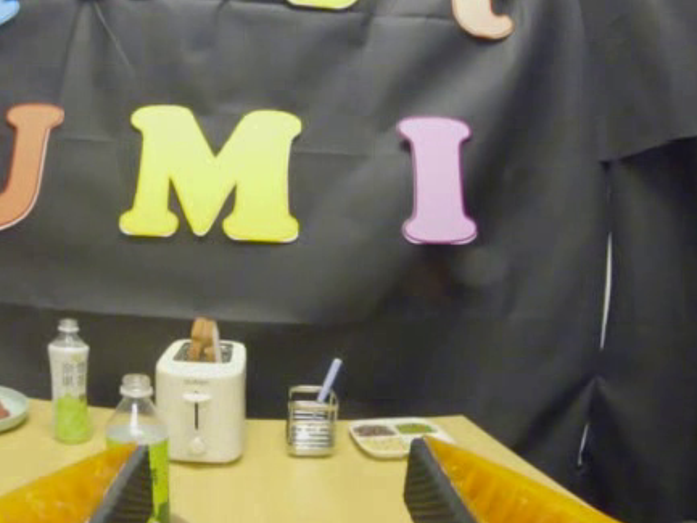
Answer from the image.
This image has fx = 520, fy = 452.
<question>Say which is more distant from the camera: the flat tray seen at (393, 435) or the white toaster seen at (202, 399).</question>
<answer>The flat tray</answer>
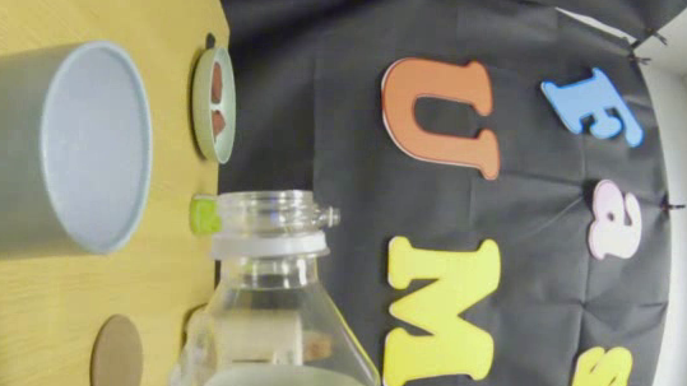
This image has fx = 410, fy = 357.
<question>Say which is more distant from the camera: point (629, 249) or point (464, 335).</question>
<answer>Point (629, 249)</answer>
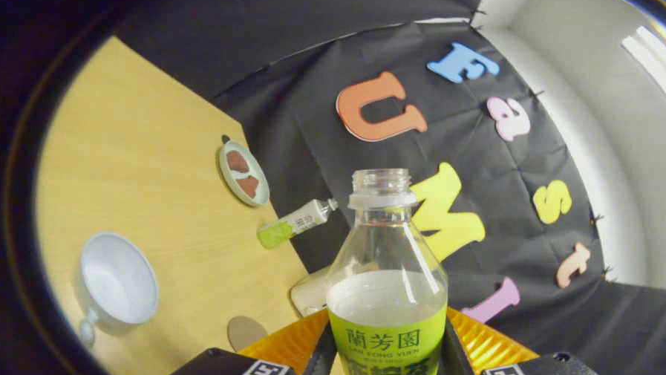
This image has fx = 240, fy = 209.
<question>Say which is more distant from the camera: the small bottle seen at (293, 225) or the small dish seen at (243, 172).</question>
<answer>The small dish</answer>
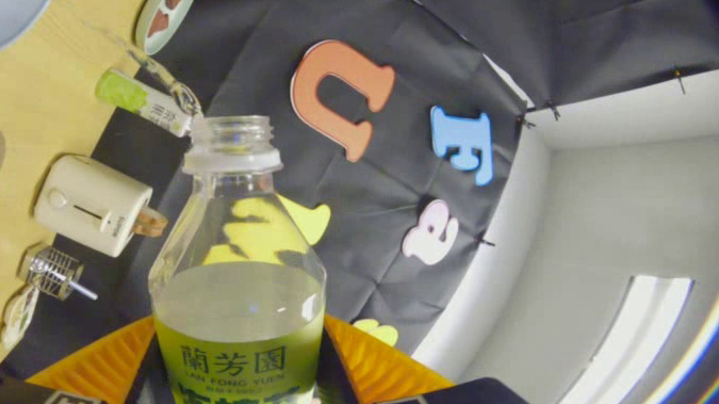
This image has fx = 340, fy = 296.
<question>Say which is more distant from the camera: point (409, 171) or the small cream toaster seen at (91, 206).</question>
<answer>Point (409, 171)</answer>
